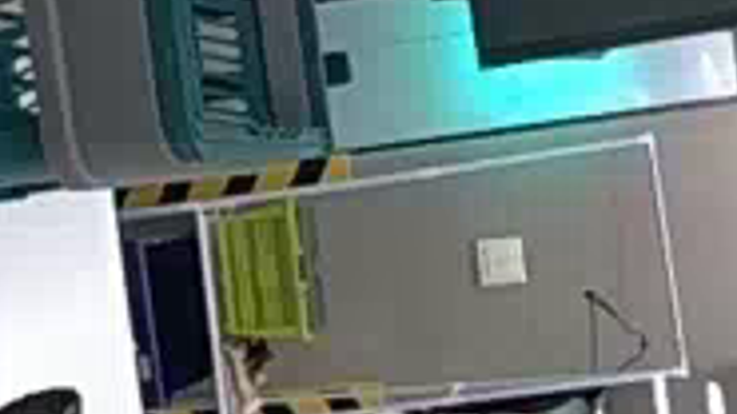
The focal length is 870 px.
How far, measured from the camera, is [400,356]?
238.5cm

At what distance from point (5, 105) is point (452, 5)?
210.0cm

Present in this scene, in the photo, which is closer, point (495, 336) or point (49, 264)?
point (49, 264)

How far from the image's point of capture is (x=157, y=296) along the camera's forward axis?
2190 mm

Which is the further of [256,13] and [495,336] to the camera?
[495,336]

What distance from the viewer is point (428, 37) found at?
236.6 centimetres

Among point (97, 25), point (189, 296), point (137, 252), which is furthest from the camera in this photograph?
point (189, 296)

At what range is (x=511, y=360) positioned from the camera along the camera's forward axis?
233.3 centimetres

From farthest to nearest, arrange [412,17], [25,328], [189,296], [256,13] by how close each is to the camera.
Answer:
1. [412,17]
2. [189,296]
3. [25,328]
4. [256,13]

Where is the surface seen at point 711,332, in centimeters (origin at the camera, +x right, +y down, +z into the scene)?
(91.6, 33.5, 226.5)

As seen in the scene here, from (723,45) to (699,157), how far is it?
30.7cm

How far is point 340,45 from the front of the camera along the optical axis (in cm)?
239.3

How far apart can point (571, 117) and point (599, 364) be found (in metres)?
0.670

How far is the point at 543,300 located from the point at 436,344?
1.034ft

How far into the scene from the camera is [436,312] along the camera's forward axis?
2.368 metres

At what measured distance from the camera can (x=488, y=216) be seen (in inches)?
92.56

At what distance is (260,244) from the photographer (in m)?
2.117

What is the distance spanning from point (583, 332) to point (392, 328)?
1.696 feet

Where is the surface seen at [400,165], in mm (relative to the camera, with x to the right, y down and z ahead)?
(93, -117, 2399)

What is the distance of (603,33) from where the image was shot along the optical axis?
1667mm

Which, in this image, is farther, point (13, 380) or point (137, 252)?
point (137, 252)

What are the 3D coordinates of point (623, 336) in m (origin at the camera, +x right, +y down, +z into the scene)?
(0.684, 0.345, 2.287)

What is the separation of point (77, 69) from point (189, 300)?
6.260 feet
